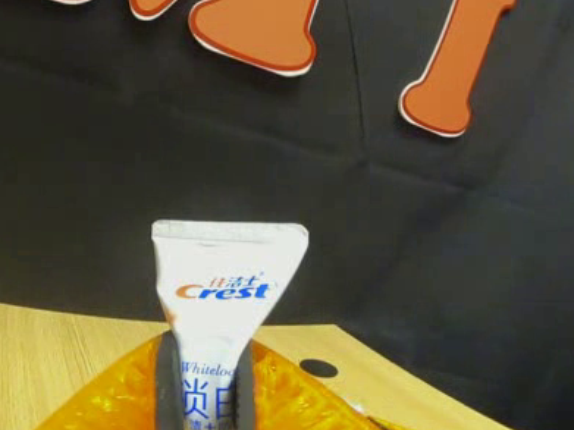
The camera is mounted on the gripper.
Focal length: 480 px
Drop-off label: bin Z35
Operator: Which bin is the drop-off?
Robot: Bin Z35
Operator: If I'm looking through this camera, how far away is the white toothpaste tube @ (226, 289)?
Robot: 14.5 centimetres.
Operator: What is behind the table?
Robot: A black cloth backdrop
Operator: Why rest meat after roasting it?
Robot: Resting lets the juices settle back through the meat so it stays moist when cut.
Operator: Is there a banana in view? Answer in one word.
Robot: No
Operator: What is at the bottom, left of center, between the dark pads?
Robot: A Crest toothpaste tube
Operator: From this vantage point, how far off is pixel (31, 112)?
Robot: 41.2 centimetres.
Operator: Could you estimate how far pixel (546, 407) is from the camera?
Robot: 113.5 centimetres.
